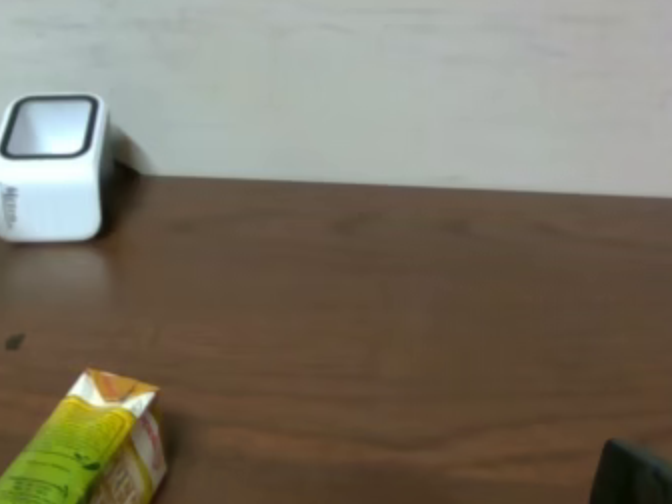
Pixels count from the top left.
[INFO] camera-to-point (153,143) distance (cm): 60.2
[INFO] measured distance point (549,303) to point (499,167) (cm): 18.9
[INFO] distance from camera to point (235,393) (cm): 35.6
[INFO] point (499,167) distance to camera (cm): 61.1
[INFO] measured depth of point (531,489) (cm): 31.5
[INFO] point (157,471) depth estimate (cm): 28.5
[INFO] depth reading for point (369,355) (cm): 39.6
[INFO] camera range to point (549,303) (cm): 45.7
